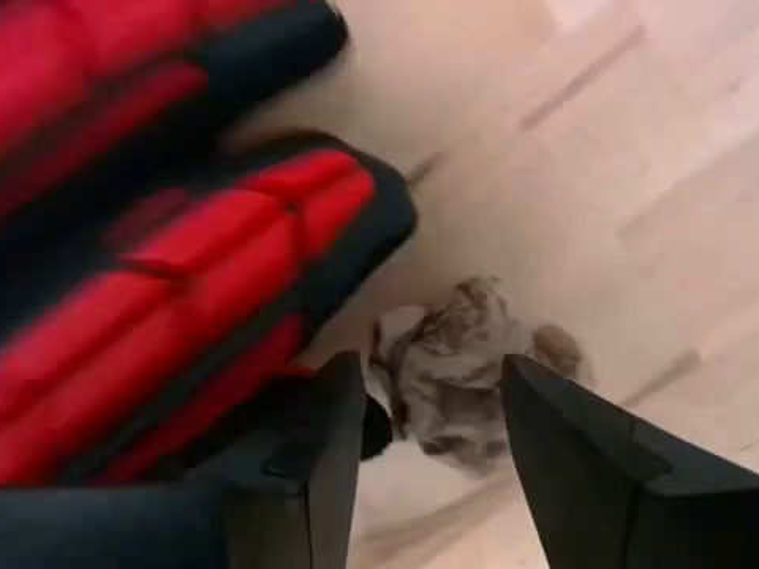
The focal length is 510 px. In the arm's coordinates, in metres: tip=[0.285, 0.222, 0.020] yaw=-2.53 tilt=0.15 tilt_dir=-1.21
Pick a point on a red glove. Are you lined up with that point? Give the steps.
Red glove: at (117, 301)
Going straight down, the gripper lands at: (428, 353)
Error right in the picture ≈ -0.044 m
Error up in the picture ≈ 0.027 m
Picture right, in the arm's axes = (cos(yaw), sin(yaw)) = (cos(-2.53), sin(-2.53)) = (-0.819, -0.574)
Picture up, in the arm's axes = (-sin(yaw), cos(yaw)) = (0.574, -0.819)
Move = error right × picture right + error up × picture up = -0.044 × (-0.819, -0.574) + 0.027 × (0.574, -0.819) = (0.052, 0.003) m
Goal = tip + move = (0.285, 0.222) + (0.052, 0.003) = (0.337, 0.225) m
Length of the move = √(0.052² + 0.003²) = 0.052 m
Lined up (within 0.02 m)? 0.052 ≥ 0.02, so no
